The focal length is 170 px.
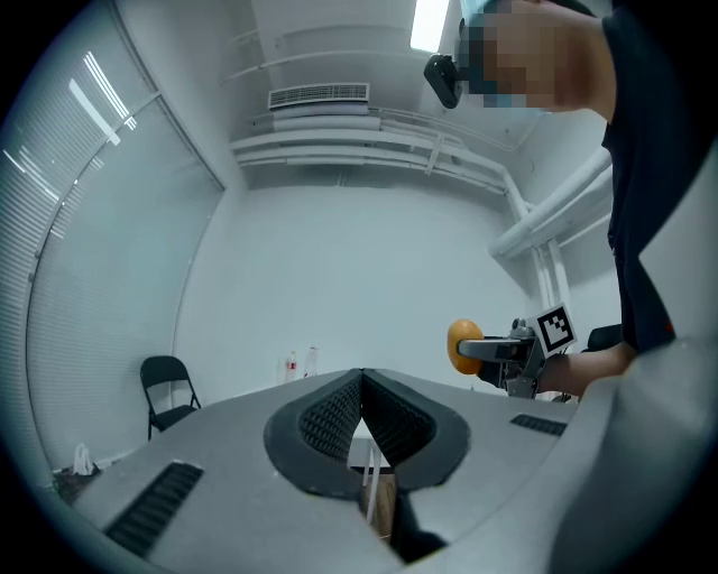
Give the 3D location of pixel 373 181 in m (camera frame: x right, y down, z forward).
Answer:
(0.149, -1.215, 1.756)

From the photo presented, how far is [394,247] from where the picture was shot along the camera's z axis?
1.498 m

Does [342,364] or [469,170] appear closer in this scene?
[342,364]

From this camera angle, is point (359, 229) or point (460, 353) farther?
point (359, 229)

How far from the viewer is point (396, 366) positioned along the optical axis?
119.3 centimetres

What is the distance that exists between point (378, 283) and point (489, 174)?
1781mm

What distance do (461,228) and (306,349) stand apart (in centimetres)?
189.8

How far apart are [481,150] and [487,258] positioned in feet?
3.839

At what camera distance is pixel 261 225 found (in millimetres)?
1547

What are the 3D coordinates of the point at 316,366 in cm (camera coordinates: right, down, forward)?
(-32.2, 59.7, 117.9)

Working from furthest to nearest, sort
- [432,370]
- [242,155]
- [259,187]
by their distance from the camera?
[259,187]
[242,155]
[432,370]

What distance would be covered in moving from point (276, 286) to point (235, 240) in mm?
765

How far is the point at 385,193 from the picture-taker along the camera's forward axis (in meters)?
1.699

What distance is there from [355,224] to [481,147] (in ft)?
5.445

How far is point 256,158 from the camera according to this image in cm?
138.9

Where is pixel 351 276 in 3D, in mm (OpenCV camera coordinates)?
(-69, -85, 1402)

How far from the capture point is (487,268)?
147.4 cm

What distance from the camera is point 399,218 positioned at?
1.601m

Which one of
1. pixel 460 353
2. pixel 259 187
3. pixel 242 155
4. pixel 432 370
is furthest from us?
pixel 259 187

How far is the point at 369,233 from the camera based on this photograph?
1.533 meters

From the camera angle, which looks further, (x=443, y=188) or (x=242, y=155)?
(x=443, y=188)

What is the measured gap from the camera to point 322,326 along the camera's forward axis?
4.176ft

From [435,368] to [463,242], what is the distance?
124.4cm
